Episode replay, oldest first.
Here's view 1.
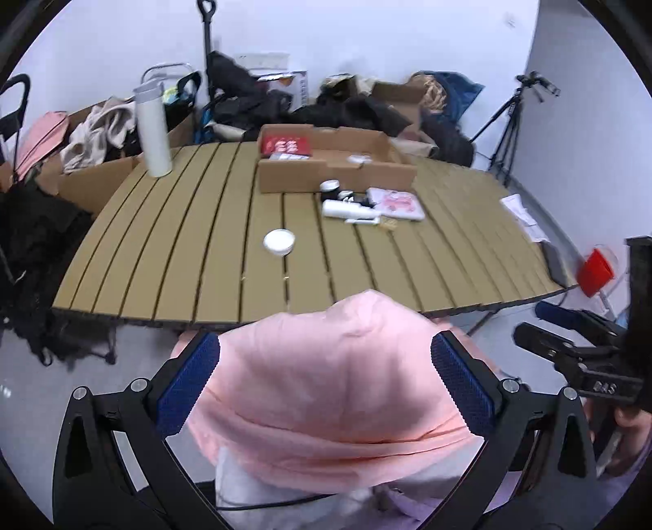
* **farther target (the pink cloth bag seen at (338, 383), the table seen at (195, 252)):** table
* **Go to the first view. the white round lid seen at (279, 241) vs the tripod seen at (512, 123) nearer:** white round lid
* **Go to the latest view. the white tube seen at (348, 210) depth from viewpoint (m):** 0.406
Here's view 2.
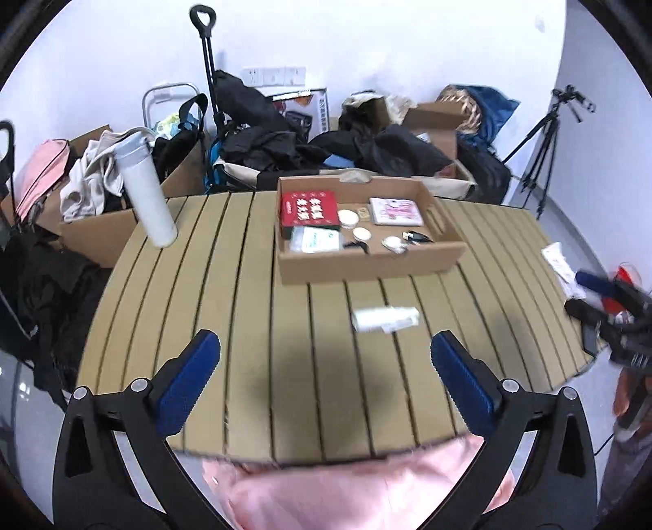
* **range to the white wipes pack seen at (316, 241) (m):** 0.395
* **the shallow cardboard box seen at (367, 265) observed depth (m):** 0.378
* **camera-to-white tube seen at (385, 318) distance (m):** 0.338
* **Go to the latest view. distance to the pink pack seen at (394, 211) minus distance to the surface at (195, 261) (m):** 0.092
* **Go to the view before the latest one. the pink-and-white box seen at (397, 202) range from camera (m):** 0.457
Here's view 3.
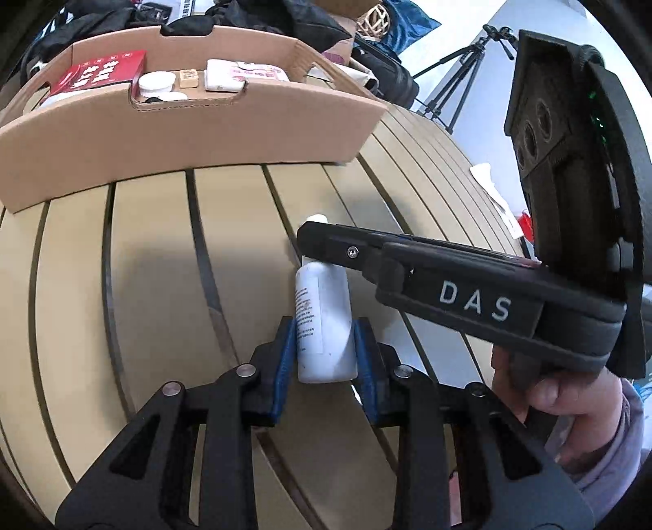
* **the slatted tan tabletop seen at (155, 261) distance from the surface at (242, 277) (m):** 0.051
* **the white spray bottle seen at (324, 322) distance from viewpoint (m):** 0.111
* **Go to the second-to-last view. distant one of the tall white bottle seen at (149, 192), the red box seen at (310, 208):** red box
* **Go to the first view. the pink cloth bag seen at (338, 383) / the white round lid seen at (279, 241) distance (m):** 0.221
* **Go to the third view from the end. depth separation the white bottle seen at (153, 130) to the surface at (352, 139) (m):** 0.212
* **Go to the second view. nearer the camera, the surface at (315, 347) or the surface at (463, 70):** surface at (315, 347)
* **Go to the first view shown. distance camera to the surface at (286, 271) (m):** 0.338
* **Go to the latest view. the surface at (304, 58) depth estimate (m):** 0.243
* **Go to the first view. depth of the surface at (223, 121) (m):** 0.660
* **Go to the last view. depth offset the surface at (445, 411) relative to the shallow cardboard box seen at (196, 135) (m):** -0.066
